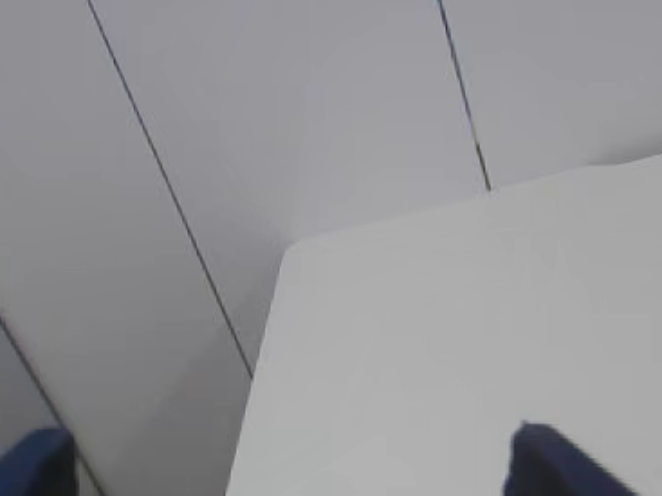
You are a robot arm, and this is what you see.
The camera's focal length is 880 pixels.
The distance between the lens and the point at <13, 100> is 1083 mm.
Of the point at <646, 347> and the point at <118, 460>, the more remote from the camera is the point at <118, 460>.
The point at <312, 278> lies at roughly 1076 mm from the camera.
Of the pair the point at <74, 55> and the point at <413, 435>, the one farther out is the point at <74, 55>.
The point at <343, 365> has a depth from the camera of 890 mm.
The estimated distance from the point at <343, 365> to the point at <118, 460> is 627 mm.
